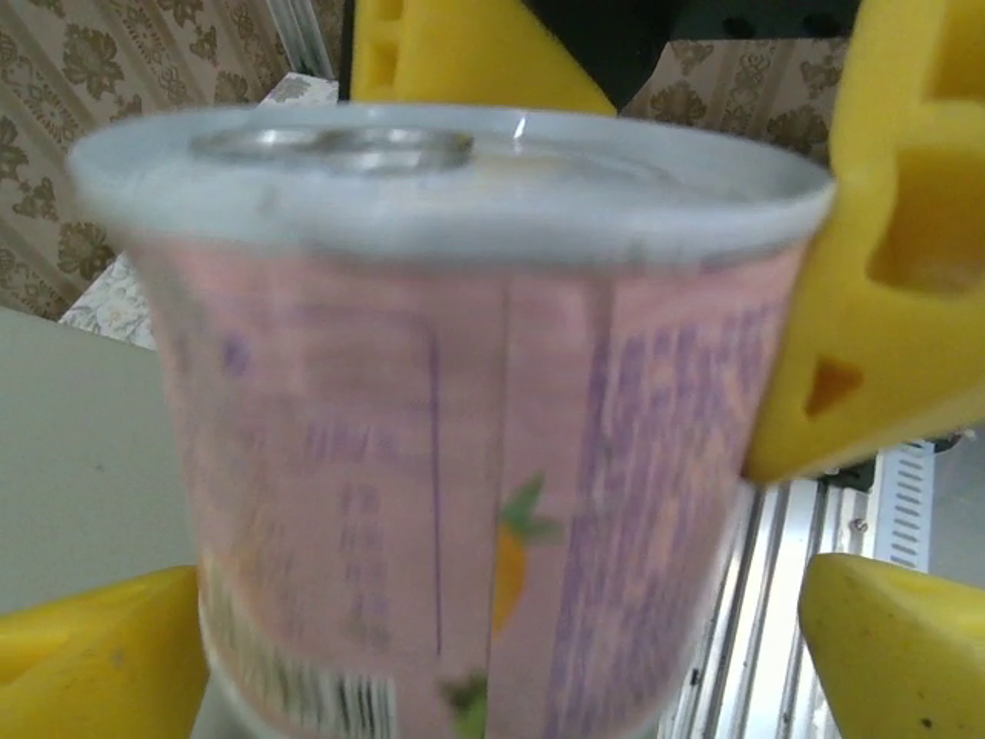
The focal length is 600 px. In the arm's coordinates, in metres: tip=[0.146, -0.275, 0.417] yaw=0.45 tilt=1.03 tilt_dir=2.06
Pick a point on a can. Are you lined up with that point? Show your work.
Can: at (462, 431)
Spot straight below the gripper: (509, 589)
Gap right in the image: about 0.000 m
Gap up in the image: about -0.001 m
Image right, in the arm's axes = (cos(yaw), sin(yaw)) = (cos(0.45), sin(0.45)) = (0.900, 0.435)
Image up, in the arm's axes = (-sin(yaw), cos(yaw)) = (-0.435, 0.900)
Move = gap right * image right + gap up * image up = 0.000 * (0.900, 0.435) + (-0.001) * (-0.435, 0.900) = (0.000, -0.001) m
Goal = tip + move = (0.146, -0.275) + (0.000, -0.001) = (0.146, -0.276) m
Length of the move = sqrt(0.000^2 + (-0.001)^2) = 0.001 m
Lined up (within 0.02 m)? 0.001 < 0.02, so yes
